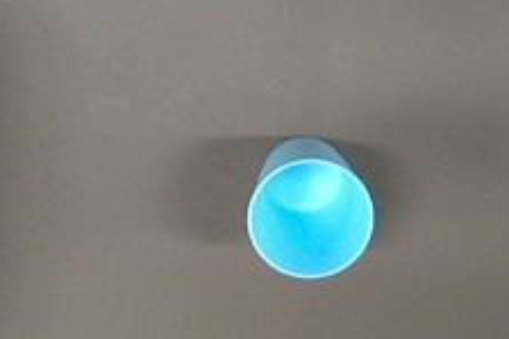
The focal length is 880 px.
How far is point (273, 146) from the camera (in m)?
0.615
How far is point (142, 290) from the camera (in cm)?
63.4
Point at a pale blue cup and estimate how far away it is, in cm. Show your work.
Position in the image: (307, 217)
Endpoints: (262, 258), (350, 169)
Span in the image = sqrt((350 - 262)^2 + (258 - 169)^2) = 125 px
Physical span: about 8.4 cm
Depth = focal length * physical span / span in the image = 880 * 8.4 / 125 = 59.1 cm
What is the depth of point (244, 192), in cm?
62.1
